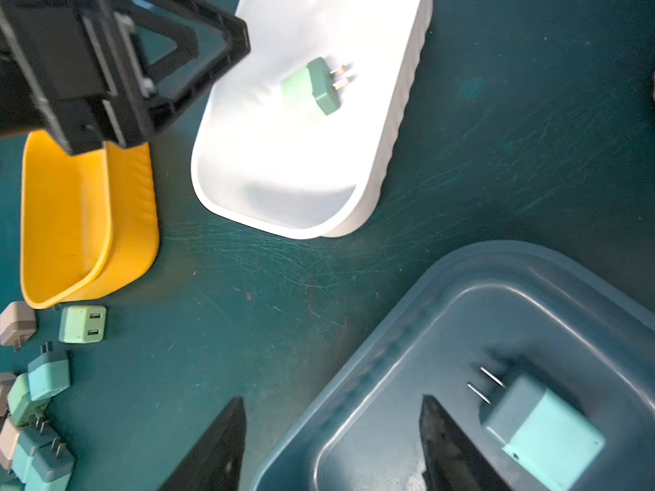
### If this photo were cropped to just its right half, would most of the teal plug survive the crop? Answer in JSON.
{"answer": "yes"}

### Drag the teal plug horizontally toward the nearest side edge of the frame. Which of its sides is at the front, right or left? Answer in JSON.
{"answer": "right"}

